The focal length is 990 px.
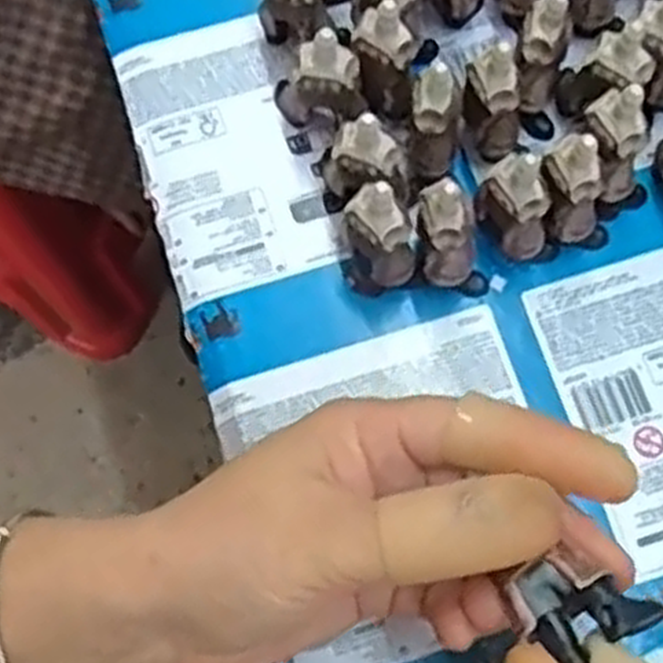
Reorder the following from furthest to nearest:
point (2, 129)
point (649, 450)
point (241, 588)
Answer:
point (2, 129) > point (649, 450) > point (241, 588)

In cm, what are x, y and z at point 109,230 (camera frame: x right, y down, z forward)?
(-22.9, -10.4, 102.6)

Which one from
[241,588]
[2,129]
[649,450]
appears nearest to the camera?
[241,588]

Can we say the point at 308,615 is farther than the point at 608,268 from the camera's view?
No

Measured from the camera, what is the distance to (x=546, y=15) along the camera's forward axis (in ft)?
1.101

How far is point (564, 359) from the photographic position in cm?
35.3

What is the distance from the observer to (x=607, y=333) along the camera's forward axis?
0.355m

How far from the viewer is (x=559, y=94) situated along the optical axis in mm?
364

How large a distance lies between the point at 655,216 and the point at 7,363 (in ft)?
2.895

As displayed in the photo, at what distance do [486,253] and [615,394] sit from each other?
6.9 cm

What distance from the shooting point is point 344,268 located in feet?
1.202

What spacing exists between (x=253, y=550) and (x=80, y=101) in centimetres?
40.7

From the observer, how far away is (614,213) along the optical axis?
36.7cm

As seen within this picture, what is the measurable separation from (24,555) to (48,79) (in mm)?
379

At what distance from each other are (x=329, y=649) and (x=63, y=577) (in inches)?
3.87

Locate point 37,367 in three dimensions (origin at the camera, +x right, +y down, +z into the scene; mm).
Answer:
(-326, 41, 1101)

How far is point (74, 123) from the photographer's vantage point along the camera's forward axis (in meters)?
0.605

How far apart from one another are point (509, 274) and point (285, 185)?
0.091 metres

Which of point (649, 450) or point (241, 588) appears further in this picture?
point (649, 450)

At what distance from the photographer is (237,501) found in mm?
268

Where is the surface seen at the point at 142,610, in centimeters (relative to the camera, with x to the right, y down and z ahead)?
(-5.1, 7.5, 26.5)

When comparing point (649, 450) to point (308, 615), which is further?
point (649, 450)

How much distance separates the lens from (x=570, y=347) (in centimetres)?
35.4
